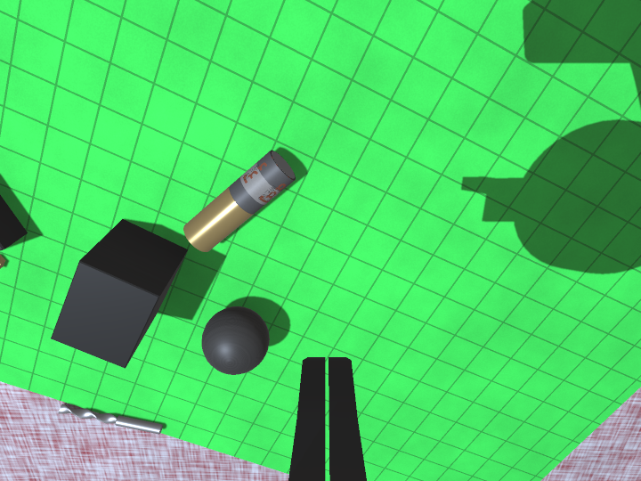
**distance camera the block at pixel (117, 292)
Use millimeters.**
230 mm

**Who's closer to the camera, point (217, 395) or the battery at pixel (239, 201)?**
the battery at pixel (239, 201)

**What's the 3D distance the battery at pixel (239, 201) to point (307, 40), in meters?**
0.091 m

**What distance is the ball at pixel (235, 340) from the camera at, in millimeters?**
264 mm

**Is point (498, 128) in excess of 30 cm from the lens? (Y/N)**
N

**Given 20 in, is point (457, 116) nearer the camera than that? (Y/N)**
Y

